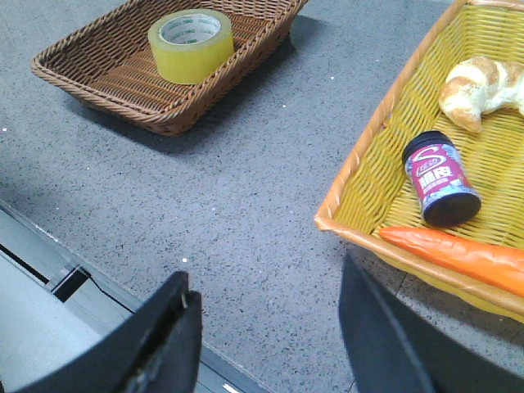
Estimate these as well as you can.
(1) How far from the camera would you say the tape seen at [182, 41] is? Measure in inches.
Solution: 21.8 in, roughly.
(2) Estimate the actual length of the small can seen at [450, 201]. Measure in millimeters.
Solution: Around 87 mm long.
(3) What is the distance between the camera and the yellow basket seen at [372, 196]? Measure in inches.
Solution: It's 14.3 in away.
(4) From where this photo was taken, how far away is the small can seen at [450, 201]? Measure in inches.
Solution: 13.1 in from the camera.
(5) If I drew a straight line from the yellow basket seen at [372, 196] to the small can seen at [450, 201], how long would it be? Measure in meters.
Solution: Best guess: 0.063 m.
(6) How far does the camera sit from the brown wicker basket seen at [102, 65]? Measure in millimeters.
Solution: The camera is 577 mm from the brown wicker basket seen at [102, 65].
